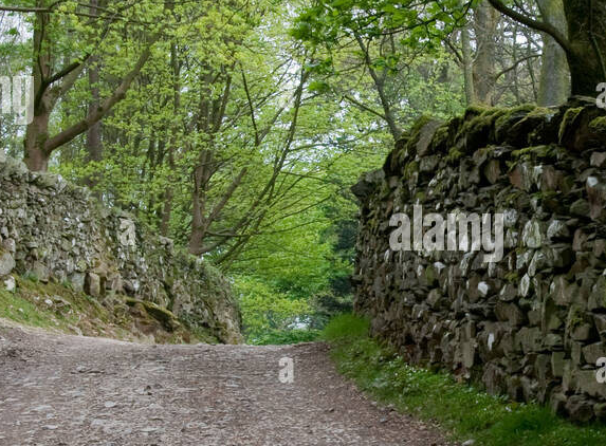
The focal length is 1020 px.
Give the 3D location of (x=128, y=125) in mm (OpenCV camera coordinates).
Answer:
(-4093, -2306, 25331)

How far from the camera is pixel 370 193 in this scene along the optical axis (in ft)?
46.7

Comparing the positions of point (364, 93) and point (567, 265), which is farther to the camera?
point (364, 93)

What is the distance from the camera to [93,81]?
24804mm

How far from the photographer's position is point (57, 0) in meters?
19.6

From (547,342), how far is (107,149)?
22642 mm

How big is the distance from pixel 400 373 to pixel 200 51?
39.9 feet

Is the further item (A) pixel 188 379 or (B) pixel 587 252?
(A) pixel 188 379

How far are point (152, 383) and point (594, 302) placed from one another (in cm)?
508

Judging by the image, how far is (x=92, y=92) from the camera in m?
25.2

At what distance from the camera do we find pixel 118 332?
19.0m

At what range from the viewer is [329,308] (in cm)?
3360

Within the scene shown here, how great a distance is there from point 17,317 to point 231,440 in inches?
321

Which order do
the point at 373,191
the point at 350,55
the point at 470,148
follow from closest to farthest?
the point at 470,148, the point at 373,191, the point at 350,55

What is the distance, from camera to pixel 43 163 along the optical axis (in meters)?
21.1

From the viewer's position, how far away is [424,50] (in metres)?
11.6

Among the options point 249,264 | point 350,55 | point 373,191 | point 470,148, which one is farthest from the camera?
point 249,264

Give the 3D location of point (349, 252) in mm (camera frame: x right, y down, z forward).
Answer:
(1473, 917, 32096)

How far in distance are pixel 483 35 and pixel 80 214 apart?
8.24 m

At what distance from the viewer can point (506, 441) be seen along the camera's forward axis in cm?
761

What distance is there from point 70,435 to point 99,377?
251cm

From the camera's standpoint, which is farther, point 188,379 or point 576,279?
point 188,379

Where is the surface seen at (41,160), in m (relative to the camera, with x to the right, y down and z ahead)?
(-5.04, -1.20, 20.96)
